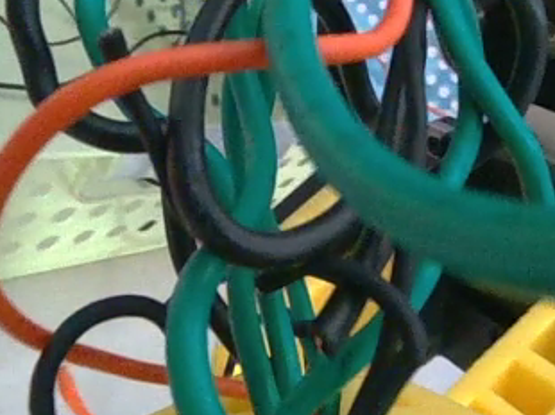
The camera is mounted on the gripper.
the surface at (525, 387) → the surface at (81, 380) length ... 7.0 inches
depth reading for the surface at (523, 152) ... 3.4 inches
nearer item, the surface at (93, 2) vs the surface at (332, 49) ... The surface at (332, 49)
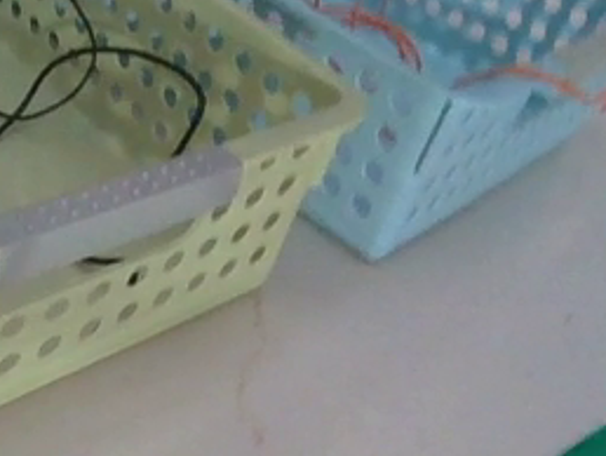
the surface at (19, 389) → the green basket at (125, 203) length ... 3.0 inches
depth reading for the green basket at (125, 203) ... 8.8 inches
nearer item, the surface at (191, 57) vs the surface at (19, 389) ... The surface at (19, 389)
